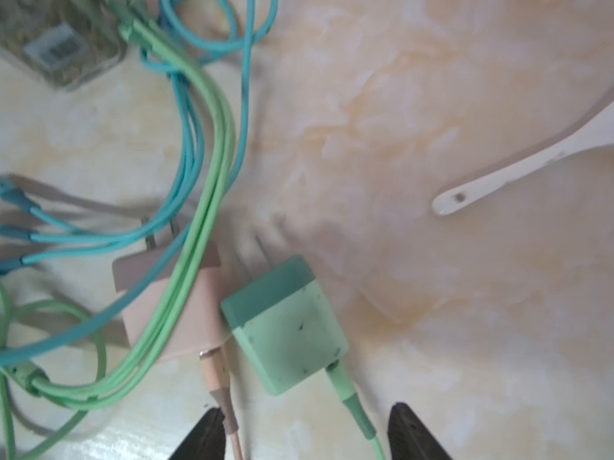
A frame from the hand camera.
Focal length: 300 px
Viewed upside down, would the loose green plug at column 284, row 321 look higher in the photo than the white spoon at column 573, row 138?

Yes.

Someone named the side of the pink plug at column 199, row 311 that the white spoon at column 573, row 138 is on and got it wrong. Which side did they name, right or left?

Left.

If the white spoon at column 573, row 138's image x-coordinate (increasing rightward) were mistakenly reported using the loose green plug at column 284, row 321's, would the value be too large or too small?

Too small.

